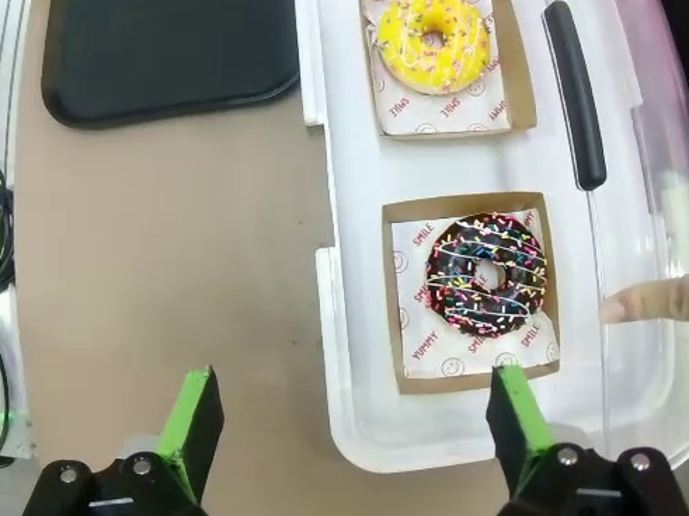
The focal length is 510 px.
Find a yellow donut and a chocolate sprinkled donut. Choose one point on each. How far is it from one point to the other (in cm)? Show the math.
Yellow donut: pixel (432, 70), depth ~ 38.1 cm
Chocolate sprinkled donut: pixel (497, 239), depth ~ 35.5 cm
Gap in the image plane ~ 13.8 cm
Depth gap = 38.1 - 35.5 = 2.6 cm
Total distance = sqrt(gap in the image plane**2 + depth gap**2) = sqrt(13.8**2 + 2.6**2) = 14.0 cm
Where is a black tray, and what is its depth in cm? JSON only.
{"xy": [170, 23], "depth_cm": 43.3}
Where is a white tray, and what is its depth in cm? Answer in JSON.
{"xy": [385, 429], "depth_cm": 37.5}
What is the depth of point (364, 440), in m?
0.363
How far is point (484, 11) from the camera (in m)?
0.406
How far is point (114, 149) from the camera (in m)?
0.421
